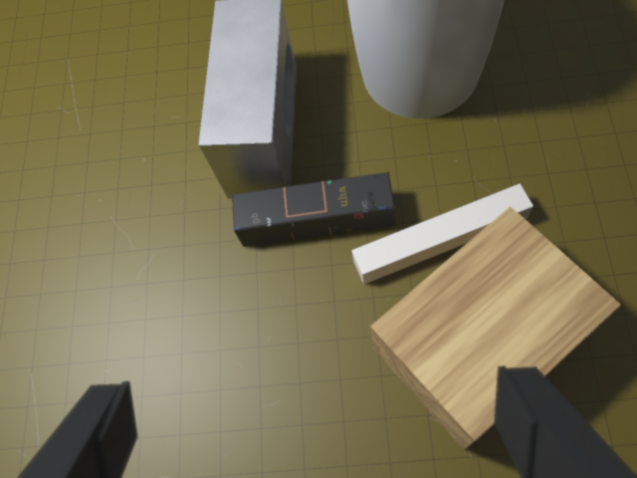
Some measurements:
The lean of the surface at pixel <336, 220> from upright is 1°.
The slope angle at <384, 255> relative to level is 0°.
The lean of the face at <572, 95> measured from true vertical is 90°.
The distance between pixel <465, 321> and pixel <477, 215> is 7.7 centimetres.
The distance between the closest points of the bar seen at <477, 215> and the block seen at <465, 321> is 0.6 centimetres.
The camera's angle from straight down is 24°.
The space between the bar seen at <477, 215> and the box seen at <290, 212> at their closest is 1.1 centimetres.
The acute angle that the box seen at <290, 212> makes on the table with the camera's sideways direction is 6°.
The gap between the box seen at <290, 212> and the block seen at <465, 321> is 4.7 centimetres.
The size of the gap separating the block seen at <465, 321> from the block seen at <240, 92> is 10.5 centimetres.
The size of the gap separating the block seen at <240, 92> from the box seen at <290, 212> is 0.6 centimetres.
